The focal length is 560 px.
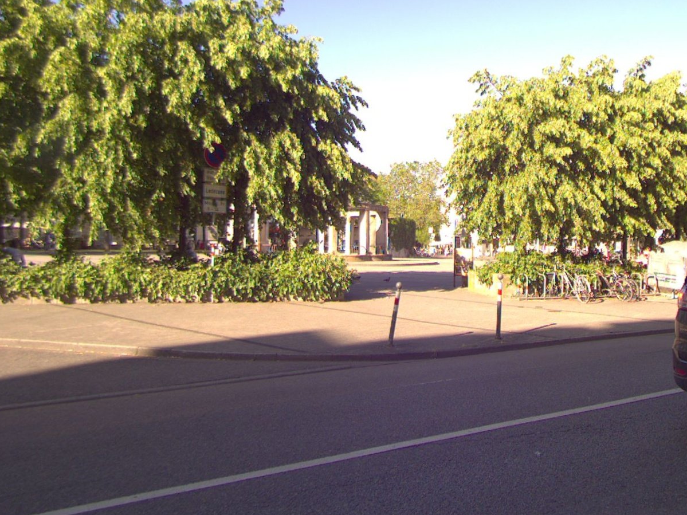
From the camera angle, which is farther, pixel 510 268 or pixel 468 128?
pixel 468 128

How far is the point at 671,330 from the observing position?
14.0 feet

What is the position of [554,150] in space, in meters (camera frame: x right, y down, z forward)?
(5.65, -2.76, 14.42)

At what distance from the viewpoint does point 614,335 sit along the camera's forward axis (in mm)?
9472

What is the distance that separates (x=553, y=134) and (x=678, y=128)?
498 centimetres

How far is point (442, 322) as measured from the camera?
10791mm

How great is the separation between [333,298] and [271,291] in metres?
1.52

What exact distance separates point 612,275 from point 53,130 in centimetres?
1398

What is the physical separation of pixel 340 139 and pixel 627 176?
26.5 ft

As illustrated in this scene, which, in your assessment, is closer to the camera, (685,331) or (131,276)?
(685,331)

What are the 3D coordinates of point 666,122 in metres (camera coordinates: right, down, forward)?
(10.17, -4.10, 16.50)

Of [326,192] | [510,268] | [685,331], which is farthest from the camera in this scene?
[510,268]

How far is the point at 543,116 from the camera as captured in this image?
15.3 metres

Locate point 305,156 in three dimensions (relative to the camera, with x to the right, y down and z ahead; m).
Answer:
(-0.92, -2.44, 14.33)

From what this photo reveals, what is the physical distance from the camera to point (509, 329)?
32.4 feet

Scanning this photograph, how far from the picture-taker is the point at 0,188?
1382 cm

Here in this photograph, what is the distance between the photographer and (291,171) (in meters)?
13.3

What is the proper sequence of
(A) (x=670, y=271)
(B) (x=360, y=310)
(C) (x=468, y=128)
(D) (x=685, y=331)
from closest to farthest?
(D) (x=685, y=331), (A) (x=670, y=271), (B) (x=360, y=310), (C) (x=468, y=128)

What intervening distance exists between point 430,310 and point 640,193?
31.6 feet

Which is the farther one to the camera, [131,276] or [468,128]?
[468,128]

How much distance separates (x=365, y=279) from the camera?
1946cm

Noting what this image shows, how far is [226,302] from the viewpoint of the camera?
13403 mm

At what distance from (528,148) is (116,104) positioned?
1049 cm
